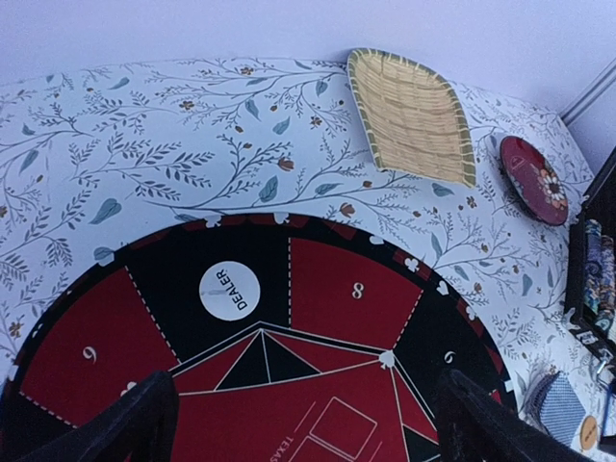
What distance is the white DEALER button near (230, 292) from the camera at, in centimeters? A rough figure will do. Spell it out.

Twenty-four centimetres

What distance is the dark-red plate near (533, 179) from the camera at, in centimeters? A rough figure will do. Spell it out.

Forty-two centimetres

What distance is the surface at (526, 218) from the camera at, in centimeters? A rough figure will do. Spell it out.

Thirty-nine centimetres

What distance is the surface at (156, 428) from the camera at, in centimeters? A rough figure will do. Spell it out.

Eight centimetres

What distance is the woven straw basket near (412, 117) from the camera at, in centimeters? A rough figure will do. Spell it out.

Thirty-nine centimetres

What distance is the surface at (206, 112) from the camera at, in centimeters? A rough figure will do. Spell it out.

Thirty-two centimetres

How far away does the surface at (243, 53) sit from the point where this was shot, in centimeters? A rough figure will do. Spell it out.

Thirty-seven centimetres

